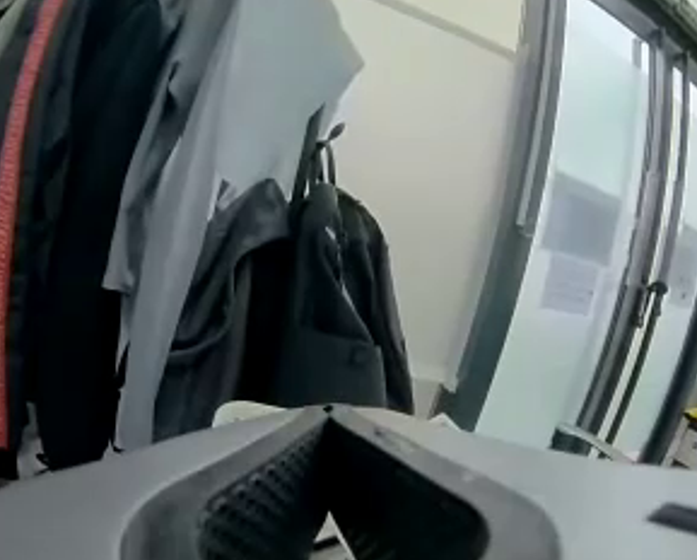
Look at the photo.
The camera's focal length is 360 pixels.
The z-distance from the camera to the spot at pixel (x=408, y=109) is 1.080 m.
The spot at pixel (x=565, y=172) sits 1.251 m from the camera.
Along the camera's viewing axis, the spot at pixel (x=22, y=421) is 0.361 m out.
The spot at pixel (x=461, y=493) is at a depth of 0.069 m.
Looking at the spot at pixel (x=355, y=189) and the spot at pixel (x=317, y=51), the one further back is the spot at pixel (x=355, y=189).
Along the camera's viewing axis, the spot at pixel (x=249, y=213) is 0.536 m out.
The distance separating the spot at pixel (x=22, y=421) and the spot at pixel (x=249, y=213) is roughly 0.434 m.
